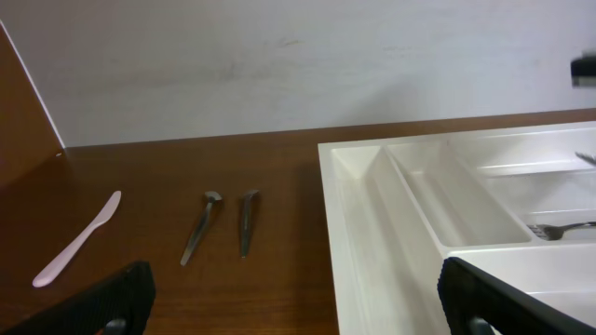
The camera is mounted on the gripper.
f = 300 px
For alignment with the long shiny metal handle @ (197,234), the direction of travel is left.
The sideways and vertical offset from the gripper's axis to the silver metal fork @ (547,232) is 10.5 inches right and 5.2 inches down.
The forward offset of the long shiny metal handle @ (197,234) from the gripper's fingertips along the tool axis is 8.9 inches.
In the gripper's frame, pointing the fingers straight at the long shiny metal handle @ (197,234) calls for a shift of 4.9 inches left and 6.4 inches down.
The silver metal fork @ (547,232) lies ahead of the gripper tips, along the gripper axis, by 7.5 inches.
